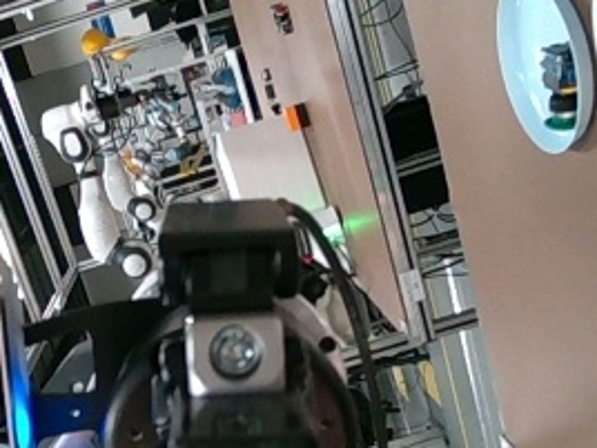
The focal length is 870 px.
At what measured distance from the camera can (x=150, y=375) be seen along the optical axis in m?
0.27

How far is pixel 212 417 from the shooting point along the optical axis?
22.3 cm

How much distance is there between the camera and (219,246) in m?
0.25

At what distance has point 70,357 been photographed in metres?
0.33

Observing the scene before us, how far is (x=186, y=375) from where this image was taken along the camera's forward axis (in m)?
0.24

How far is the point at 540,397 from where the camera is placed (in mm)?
1271

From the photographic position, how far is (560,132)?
890mm

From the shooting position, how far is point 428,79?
1.37m

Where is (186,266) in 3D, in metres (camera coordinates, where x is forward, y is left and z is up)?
(0.255, 0.034, -0.013)

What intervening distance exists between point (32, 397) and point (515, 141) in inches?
33.61

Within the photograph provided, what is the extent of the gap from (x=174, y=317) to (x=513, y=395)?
122.8 centimetres

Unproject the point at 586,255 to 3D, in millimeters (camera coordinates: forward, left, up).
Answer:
(968, -313, -36)

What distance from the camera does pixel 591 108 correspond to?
0.83 m

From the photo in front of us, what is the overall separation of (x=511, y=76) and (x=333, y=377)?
0.76 metres

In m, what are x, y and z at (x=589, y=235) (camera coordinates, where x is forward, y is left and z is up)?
(0.947, -0.307, -0.014)
